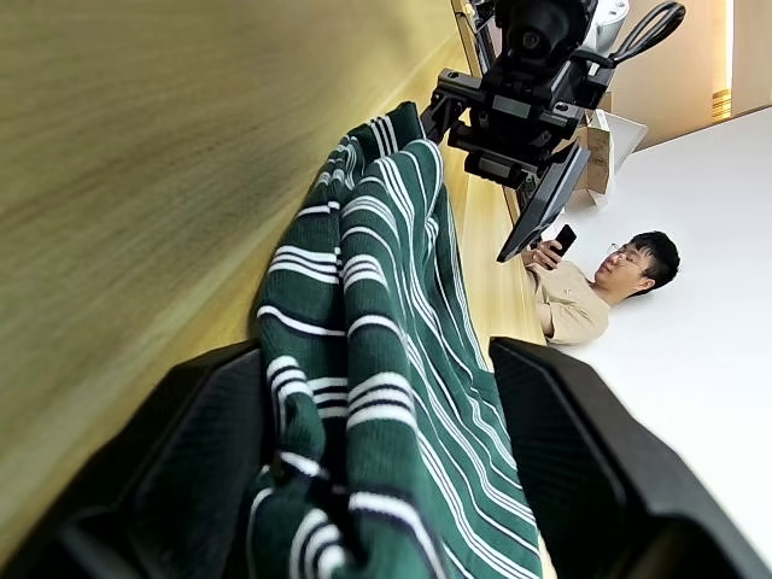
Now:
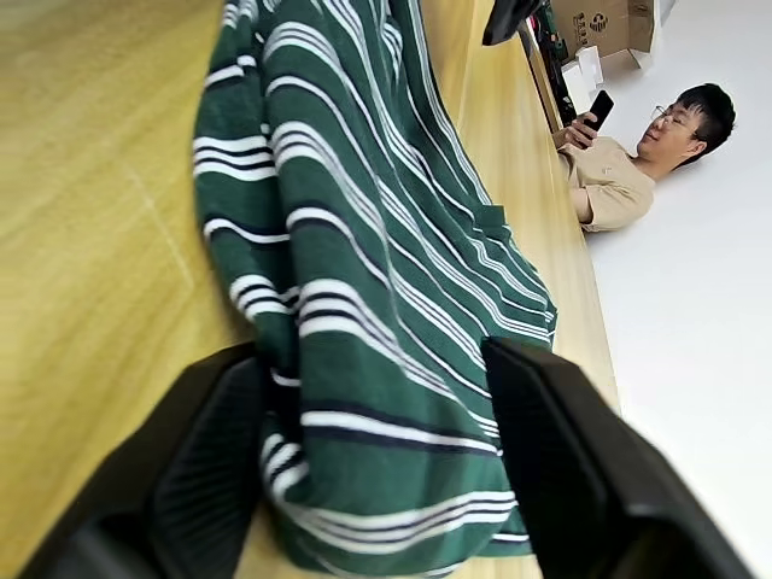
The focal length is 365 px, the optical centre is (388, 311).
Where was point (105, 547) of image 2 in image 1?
on the gripper
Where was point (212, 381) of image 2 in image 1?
on the gripper
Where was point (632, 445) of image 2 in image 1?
on the gripper
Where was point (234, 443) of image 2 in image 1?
on the gripper
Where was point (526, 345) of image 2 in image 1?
on the gripper
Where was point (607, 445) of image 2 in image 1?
on the gripper
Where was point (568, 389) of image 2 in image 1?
on the gripper
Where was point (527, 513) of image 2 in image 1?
on the gripper
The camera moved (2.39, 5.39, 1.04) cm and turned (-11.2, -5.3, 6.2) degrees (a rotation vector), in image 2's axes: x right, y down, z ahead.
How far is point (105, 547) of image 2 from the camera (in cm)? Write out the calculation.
Same point in image 1: it moves with the camera, so can't triangulate
Estimated depth ≈ 5.2 cm
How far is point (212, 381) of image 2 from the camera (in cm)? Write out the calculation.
Same point in image 1: it moves with the camera, so can't triangulate
Estimated depth ≈ 7.4 cm
